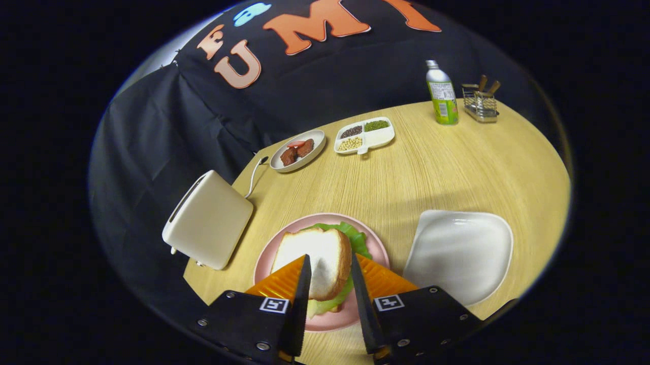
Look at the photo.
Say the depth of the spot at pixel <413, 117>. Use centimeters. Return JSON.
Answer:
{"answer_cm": 39.2}
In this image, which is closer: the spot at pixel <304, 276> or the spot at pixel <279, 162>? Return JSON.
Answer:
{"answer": "spot at pixel <304, 276>"}
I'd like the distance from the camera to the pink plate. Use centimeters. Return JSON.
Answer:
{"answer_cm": 18.6}
